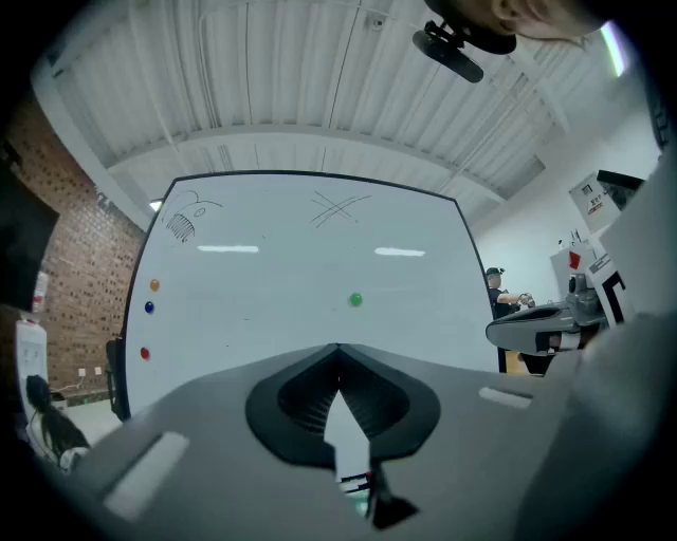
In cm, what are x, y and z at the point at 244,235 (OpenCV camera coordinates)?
(-24.0, -8.7, 37.1)

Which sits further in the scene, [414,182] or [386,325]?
[414,182]

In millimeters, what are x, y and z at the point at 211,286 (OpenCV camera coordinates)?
(-294, 42, 311)

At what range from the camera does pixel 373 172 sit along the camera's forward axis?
5.992 ft

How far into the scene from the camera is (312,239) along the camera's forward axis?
0.406 metres

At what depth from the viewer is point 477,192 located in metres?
2.032

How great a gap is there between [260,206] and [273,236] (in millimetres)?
110

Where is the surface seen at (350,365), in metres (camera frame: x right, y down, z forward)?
(0.007, 0.059, 0.088)

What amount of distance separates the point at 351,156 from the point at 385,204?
153.6 centimetres

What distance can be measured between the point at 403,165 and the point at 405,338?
2.095m

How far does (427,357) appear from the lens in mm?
351

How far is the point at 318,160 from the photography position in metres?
1.609

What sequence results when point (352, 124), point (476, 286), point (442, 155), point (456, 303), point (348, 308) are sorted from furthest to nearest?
point (442, 155) → point (352, 124) → point (476, 286) → point (456, 303) → point (348, 308)

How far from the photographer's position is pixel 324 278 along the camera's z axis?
37.5cm

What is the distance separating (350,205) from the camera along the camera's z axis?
1.556 feet

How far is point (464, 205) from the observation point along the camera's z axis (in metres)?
2.386

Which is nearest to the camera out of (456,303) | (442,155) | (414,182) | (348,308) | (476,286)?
(348,308)

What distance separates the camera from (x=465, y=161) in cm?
154.7

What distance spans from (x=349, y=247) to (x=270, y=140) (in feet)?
4.922

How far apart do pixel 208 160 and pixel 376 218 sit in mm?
2000

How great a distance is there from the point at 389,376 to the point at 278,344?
0.987 ft

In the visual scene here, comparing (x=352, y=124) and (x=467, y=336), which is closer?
(x=467, y=336)
